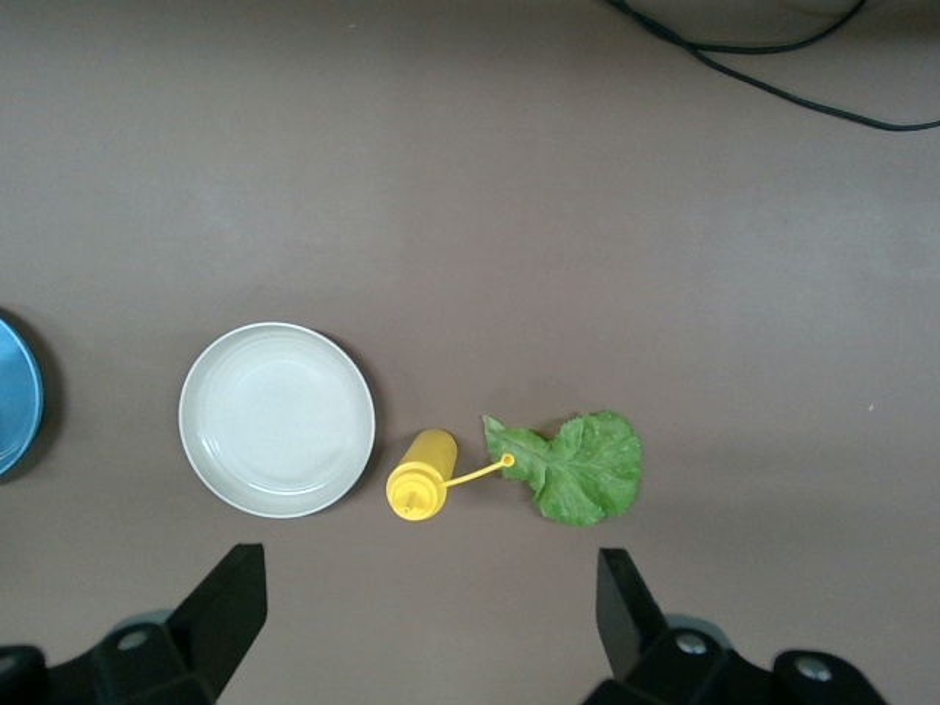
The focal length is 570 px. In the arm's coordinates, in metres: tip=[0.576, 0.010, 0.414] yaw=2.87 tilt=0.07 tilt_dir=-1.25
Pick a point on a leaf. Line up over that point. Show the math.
Leaf: pixel (582, 473)
Spot straight below the gripper: (476, 391)
Offset right in the image ≈ 0.106 m
Offset up in the image ≈ -0.083 m
Image right, in the arm's axes = (cos(yaw), sin(yaw)) = (cos(2.87), sin(2.87)) = (-0.963, 0.268)
Image up, in the arm's axes = (-sin(yaw), cos(yaw)) = (-0.268, -0.963)
Move = offset right × image right + offset up × image up = 0.106 × (-0.963, 0.268) + (-0.083) × (-0.268, -0.963) = (-0.080, 0.108) m
Target = tip + move = (0.576, 0.010) + (-0.080, 0.108) = (0.496, 0.118) m
Distance to move = √((-0.080)² + 0.108²) = 0.134 m
Already lined up (within 0.02 m)? 0.134 ≥ 0.02, so no
